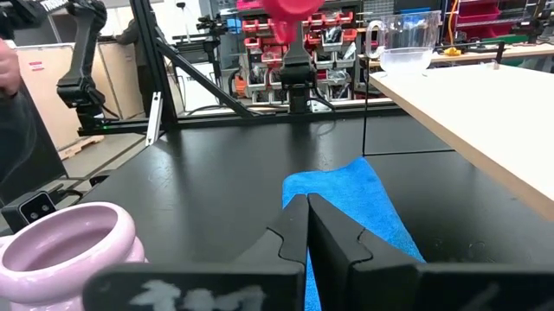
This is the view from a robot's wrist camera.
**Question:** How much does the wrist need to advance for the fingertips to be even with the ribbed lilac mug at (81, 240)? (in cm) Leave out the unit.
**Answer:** 10.3

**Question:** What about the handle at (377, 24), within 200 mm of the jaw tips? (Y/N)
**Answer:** N

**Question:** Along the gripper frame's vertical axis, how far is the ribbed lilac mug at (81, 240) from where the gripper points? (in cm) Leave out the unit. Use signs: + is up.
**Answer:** -9.6

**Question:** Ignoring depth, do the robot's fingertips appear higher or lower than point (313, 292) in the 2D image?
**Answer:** higher

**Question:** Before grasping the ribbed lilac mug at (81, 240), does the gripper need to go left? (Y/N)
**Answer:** Y

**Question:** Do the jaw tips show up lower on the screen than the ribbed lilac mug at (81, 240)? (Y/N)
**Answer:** N

